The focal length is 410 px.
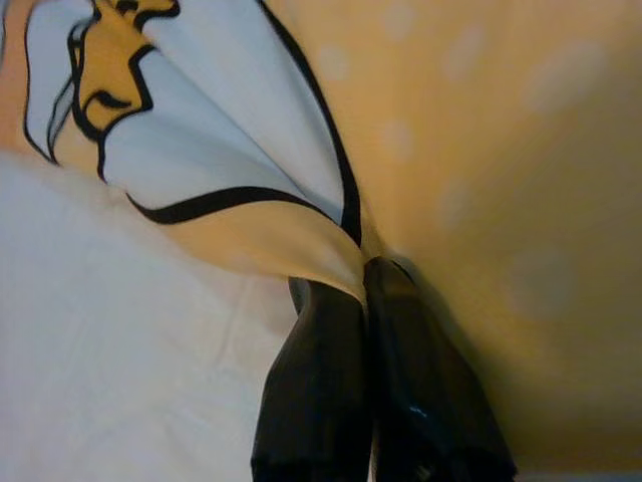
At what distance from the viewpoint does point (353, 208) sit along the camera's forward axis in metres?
0.10

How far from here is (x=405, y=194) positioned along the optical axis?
0.09m

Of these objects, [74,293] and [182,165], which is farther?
[74,293]

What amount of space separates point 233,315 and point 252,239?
4.6 centimetres

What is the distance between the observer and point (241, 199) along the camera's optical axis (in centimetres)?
10.0

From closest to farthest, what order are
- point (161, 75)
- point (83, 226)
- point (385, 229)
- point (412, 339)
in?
point (412, 339)
point (385, 229)
point (161, 75)
point (83, 226)

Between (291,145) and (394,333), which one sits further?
(291,145)

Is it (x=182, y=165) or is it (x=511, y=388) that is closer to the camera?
(x=511, y=388)

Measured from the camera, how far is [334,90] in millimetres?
100

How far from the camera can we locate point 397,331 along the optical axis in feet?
0.22

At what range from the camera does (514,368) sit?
0.07 meters

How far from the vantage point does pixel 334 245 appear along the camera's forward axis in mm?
85

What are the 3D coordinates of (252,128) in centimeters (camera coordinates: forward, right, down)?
(10.8, -1.9, -3.1)

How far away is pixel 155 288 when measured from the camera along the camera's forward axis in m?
0.16

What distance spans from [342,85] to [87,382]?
0.16 m

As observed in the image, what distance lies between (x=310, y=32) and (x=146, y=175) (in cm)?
5.8

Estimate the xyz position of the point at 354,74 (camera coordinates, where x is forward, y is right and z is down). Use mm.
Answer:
(96, 7, -40)

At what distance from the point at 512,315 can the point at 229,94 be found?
0.09 metres

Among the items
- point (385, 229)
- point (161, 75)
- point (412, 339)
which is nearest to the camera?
point (412, 339)

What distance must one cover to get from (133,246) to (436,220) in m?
0.13

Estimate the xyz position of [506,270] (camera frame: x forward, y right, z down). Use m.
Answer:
(0.076, 0.034, 0.005)

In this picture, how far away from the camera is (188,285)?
0.482ft
